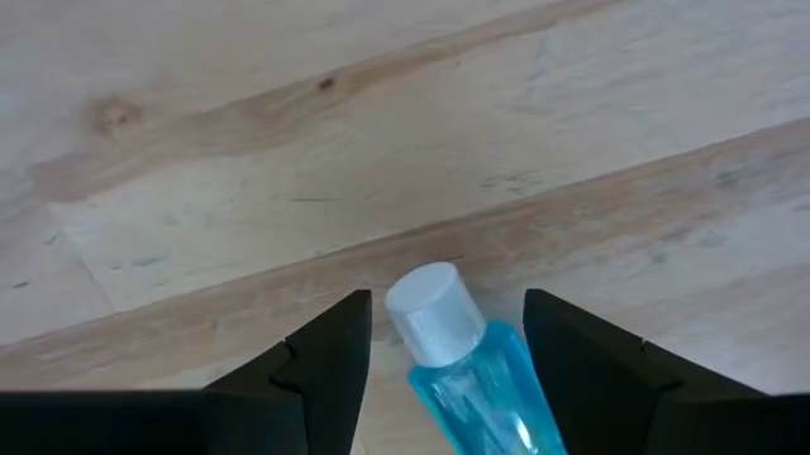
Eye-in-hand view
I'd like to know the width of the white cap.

Approx. 0.024 m.

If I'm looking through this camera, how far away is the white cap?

Approx. 0.116 m.

